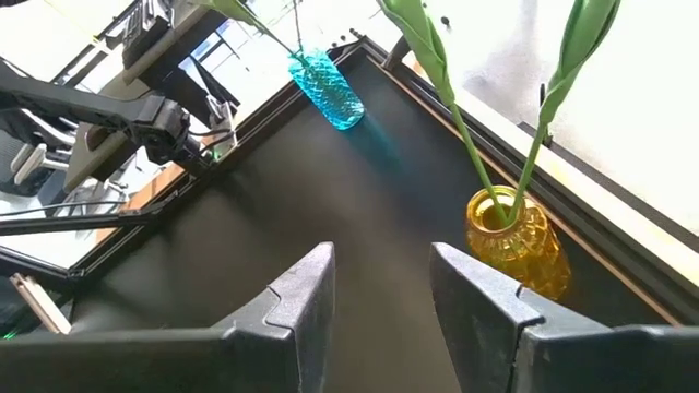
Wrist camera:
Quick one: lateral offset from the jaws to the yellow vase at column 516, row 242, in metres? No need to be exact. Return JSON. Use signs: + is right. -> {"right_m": 0.09}
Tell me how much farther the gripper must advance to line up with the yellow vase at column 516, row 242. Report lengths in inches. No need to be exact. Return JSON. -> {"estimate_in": 4}
